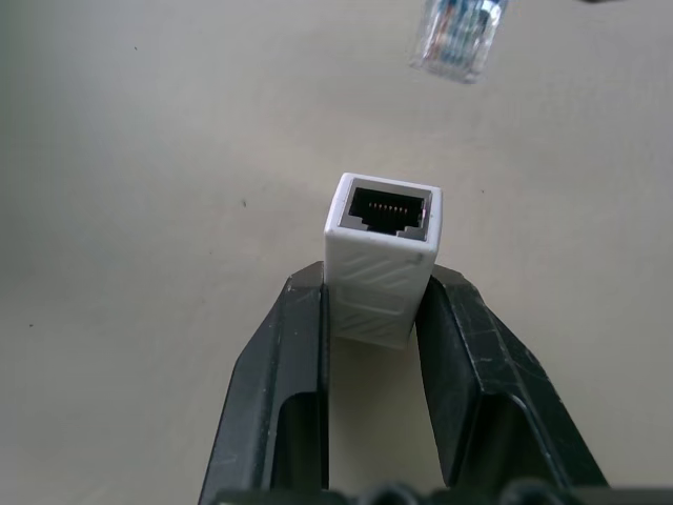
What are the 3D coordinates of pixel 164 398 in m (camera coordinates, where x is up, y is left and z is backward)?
(-0.033, 0.039, -0.093)

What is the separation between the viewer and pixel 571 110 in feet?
0.463

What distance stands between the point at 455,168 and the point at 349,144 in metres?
0.033

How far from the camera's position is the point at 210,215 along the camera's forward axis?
0.115 m

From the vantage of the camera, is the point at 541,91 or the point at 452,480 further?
the point at 541,91

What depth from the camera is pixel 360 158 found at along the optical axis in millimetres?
127

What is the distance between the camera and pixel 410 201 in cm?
8.4

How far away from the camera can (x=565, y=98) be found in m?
0.143

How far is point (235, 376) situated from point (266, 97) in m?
0.100

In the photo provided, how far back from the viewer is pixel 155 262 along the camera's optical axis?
0.107m

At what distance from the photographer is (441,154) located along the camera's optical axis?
12.9cm

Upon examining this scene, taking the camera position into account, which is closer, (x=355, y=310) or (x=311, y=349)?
(x=311, y=349)

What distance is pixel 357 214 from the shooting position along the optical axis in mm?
84

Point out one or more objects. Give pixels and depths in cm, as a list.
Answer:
- white coupler [380, 264]: 7.9 cm

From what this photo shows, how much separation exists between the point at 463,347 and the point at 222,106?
107 millimetres

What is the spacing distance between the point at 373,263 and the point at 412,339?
2.9cm

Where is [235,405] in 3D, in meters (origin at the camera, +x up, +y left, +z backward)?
(-0.022, 0.015, -0.061)

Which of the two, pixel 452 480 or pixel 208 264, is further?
pixel 208 264
